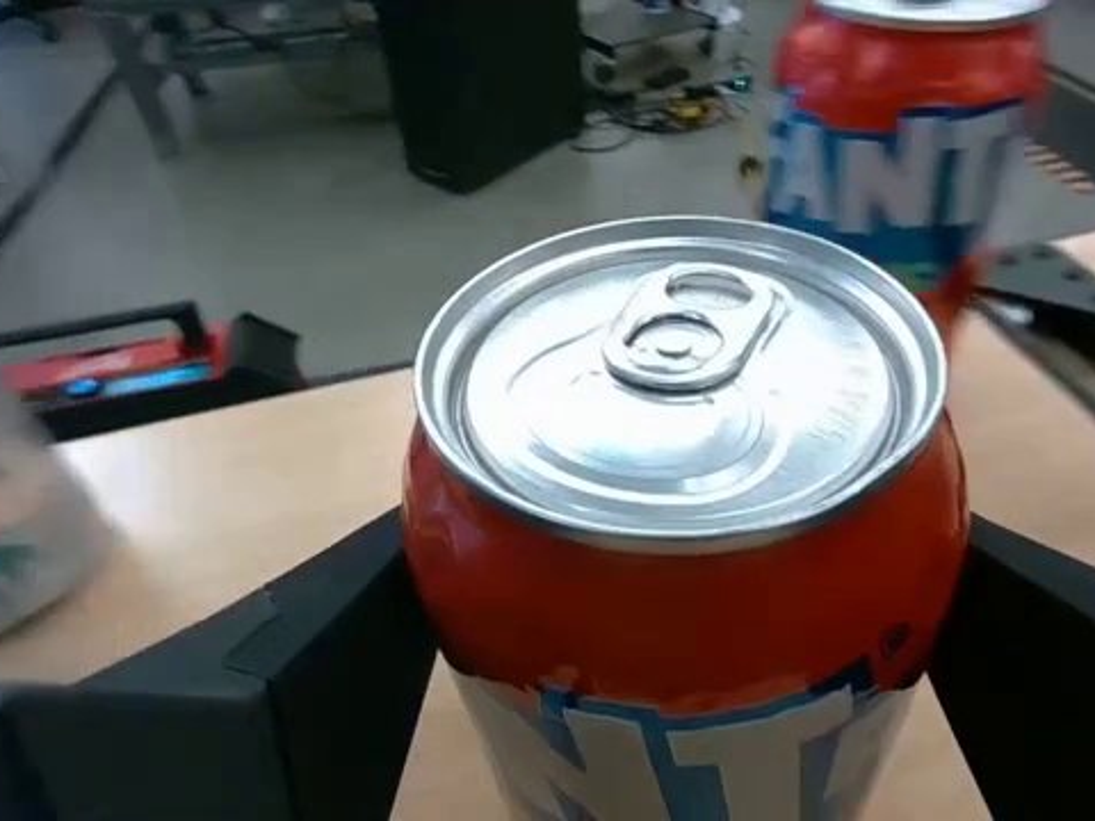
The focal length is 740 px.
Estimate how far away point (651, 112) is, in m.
2.590
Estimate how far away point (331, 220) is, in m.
2.141
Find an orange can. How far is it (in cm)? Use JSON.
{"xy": [678, 525], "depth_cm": 6.4}
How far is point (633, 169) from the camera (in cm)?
230.5
